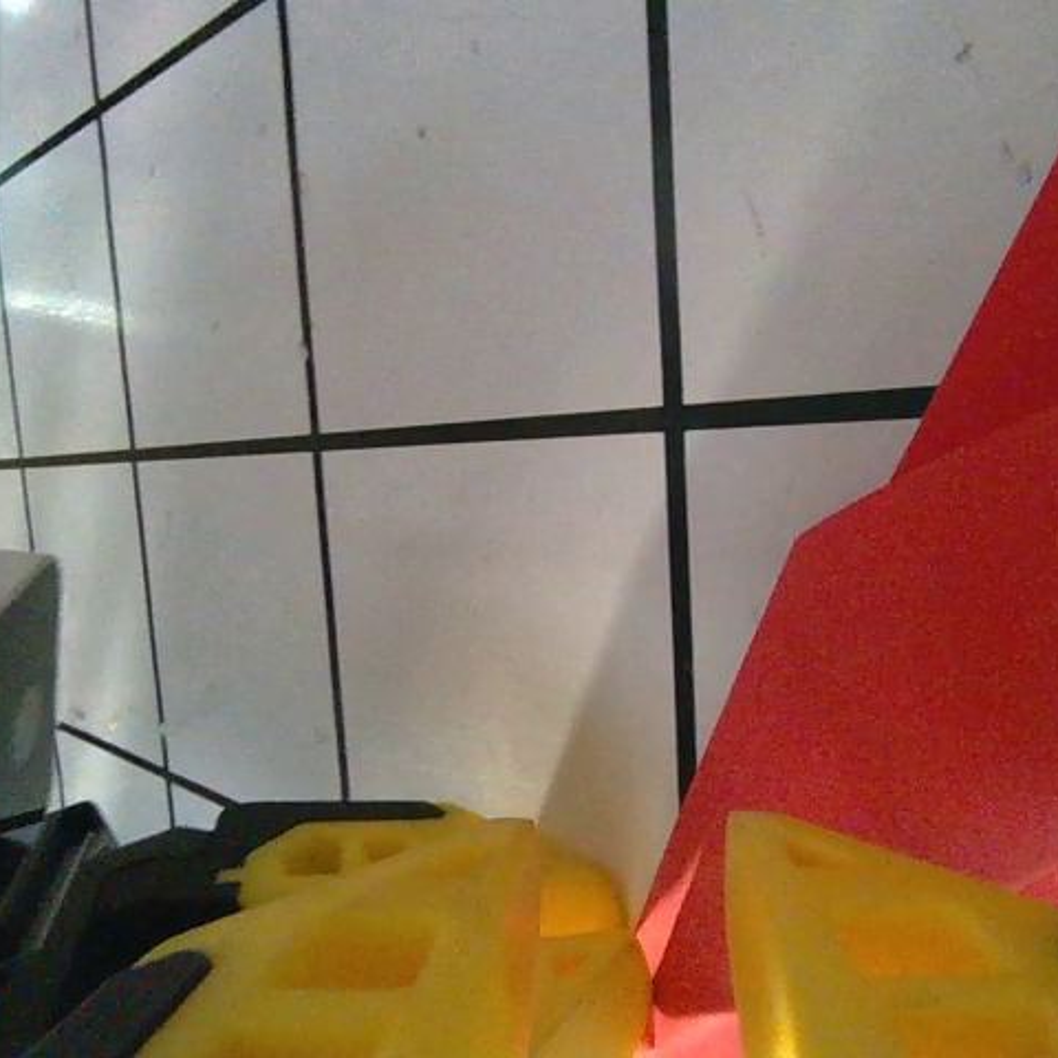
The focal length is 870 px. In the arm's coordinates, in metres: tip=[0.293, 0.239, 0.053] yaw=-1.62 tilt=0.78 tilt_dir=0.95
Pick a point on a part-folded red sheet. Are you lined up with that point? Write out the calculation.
Part-folded red sheet: pixel (1030, 673)
Spot straight below the gripper: (796, 768)
Error right in the image ≈ 0.030 m
Error up in the image ≈ 0.018 m
Image right, in the arm's axes = (cos(yaw), sin(yaw)) = (cos(-1.62), sin(-1.62)) = (-0.049, -0.999)
Image up, in the arm's axes = (-sin(yaw), cos(yaw)) = (0.999, -0.049)
Move = error right · image right + error up · image up = 0.030 · (-0.049, -0.999) + 0.018 · (0.999, -0.049) = (0.017, -0.031) m
Goal = tip + move = (0.293, 0.239) + (0.017, -0.031) = (0.310, 0.208) m
Length of the move = √(0.017² + (-0.031)²) = 0.035 m
Lined up (within 0.02 m)? 0.035 ≥ 0.02, so no
